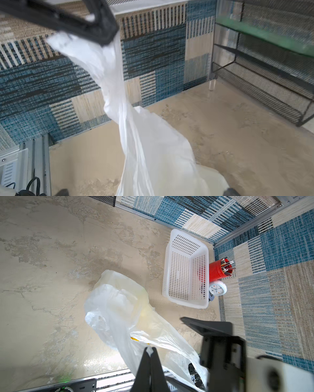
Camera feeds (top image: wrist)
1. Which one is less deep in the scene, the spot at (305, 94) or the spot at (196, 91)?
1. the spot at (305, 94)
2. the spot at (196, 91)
1
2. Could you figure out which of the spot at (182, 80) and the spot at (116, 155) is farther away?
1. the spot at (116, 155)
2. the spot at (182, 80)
2
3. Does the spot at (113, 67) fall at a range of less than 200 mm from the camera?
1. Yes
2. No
1
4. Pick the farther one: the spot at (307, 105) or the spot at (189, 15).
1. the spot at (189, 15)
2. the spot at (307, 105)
1
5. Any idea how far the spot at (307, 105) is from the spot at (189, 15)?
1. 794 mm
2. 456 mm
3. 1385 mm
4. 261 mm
2
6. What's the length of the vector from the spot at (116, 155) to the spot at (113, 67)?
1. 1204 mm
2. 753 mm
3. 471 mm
3
